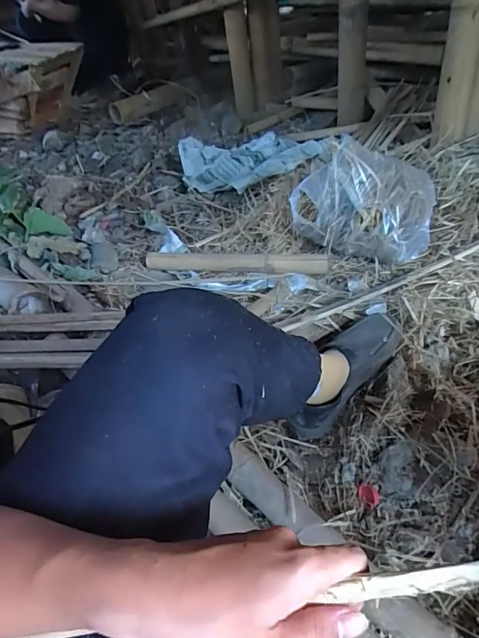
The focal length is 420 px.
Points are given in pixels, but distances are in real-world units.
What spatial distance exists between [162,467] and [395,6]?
245.0cm

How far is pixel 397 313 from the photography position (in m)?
0.812

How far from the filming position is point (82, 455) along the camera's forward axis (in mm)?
300

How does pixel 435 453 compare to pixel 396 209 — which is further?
pixel 396 209

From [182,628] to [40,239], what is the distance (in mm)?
1020

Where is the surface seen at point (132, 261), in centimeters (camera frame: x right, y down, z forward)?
(-28.3, -15.2, 111.1)

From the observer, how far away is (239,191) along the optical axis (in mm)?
1245

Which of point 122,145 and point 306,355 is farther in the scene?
point 122,145

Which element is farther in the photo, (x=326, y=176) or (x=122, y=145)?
(x=122, y=145)

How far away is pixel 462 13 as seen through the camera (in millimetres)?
1012

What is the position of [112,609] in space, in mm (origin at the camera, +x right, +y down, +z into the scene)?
(-64, 148, 214)

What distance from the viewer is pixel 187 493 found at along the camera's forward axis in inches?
11.99

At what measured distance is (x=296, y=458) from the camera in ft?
2.262

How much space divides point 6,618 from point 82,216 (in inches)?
47.95

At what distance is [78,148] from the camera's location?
5.392 feet

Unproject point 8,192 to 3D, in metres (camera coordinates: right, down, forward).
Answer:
(-0.579, -0.317, 1.056)

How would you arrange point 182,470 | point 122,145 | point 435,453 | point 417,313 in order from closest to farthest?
point 182,470 < point 435,453 < point 417,313 < point 122,145

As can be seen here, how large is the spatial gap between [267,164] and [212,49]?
4.249 ft

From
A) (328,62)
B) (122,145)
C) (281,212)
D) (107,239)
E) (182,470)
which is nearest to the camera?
(182,470)

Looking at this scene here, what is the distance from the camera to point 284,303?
84.7cm

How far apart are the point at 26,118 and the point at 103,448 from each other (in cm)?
194.5

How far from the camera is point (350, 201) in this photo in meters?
0.889

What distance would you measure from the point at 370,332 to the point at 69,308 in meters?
0.618
